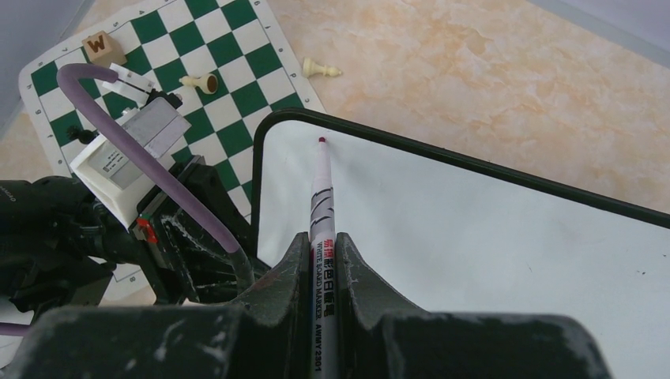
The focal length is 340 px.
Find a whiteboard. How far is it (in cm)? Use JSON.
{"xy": [482, 245], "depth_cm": 19.6}
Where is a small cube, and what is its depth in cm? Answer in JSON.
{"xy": [103, 50], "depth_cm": 40.5}
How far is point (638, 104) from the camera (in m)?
0.403
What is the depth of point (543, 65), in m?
0.413
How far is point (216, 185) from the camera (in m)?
0.245
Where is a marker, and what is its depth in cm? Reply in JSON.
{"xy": [321, 225], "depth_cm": 13.3}
